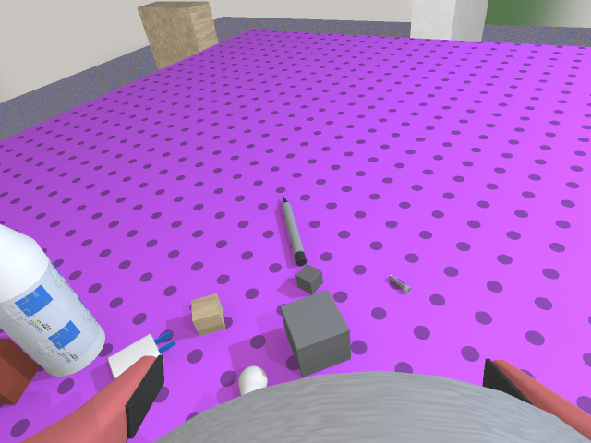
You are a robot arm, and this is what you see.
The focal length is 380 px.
The distance from the fingertips to the plug near <137, 352> is 31cm.
Seen from the wrist camera, the bolt near <400, 283> is offset from the fingertips by 11cm to the right.
The range from the camera to the marker near <294, 233> is 48cm.
The forward offset of the bottle near <43, 308> from the gripper's fingertips along the tool axis is 21cm.
The distance from the fingertips to point <224, 225> is 43cm.
For the arm to point straight at the bulb near <252, 379>, its up/down shift in the gripper's own frame is 13cm down.
The bulb near <252, 379> lies to the gripper's left.
